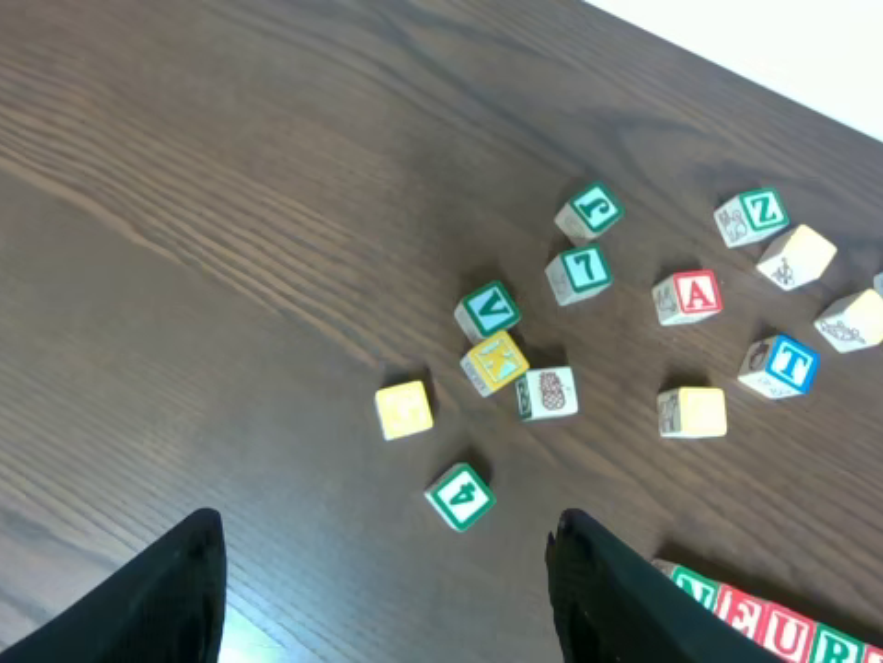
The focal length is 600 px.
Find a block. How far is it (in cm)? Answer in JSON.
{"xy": [860, 321], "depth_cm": 40.1}
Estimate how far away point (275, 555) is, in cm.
37.7
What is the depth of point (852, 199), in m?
0.457
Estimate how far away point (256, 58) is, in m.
0.460
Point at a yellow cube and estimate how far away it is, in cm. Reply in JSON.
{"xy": [401, 402], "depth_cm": 37.3}
